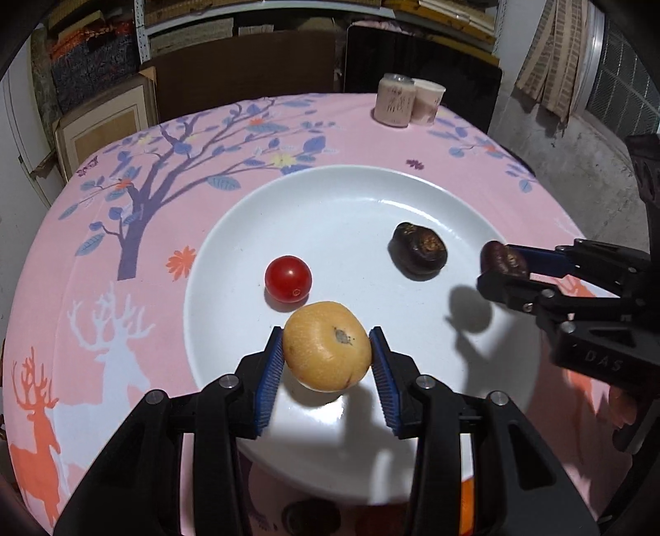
Query: How much distance separates the camera from the surface at (377, 57) (millimeters)? Roughly is fine.
Result: Looks like 827 millimetres.
Query: How long would a straight line from the surface at (405, 378) to the surface at (304, 74) be (millimeters)? Roughly is fine.
Result: Estimated: 1260 millimetres.
Query: Determine whether the surface at (262, 337) or the surface at (163, 150) is closer to the camera.
Result: Looks like the surface at (262, 337).
Query: How much farther away does the surface at (260, 58) sit than the surface at (462, 270) (millimeters)? Roughly is fine.
Result: Estimated 588 millimetres.
Query: Which of the surface at (405, 378) or the surface at (304, 74) is the shorter distance from the camera?
Result: The surface at (405, 378) is nearer the lens.
Query: If I drew a straight line from the surface at (262, 337) to the surface at (377, 57), how long would it be (millimeters)? Roughly is fine.
Result: Straight line: 1243 millimetres.
